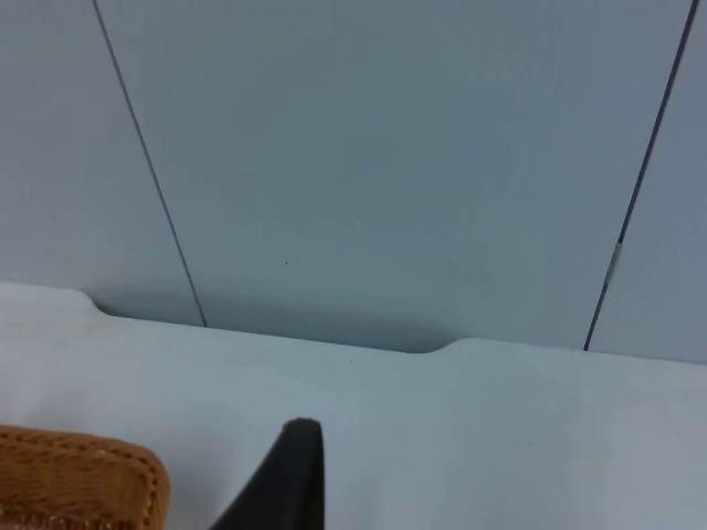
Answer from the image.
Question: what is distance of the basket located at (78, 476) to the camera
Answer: Approx. 0.49 m.

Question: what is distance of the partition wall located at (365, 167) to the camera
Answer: Approx. 0.54 m.

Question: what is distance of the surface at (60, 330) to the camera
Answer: Approx. 0.72 m.

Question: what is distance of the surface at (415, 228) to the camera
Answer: Approx. 0.58 m.

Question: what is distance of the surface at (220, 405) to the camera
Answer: Approx. 0.64 m.

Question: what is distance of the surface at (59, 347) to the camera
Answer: Approx. 0.70 m.

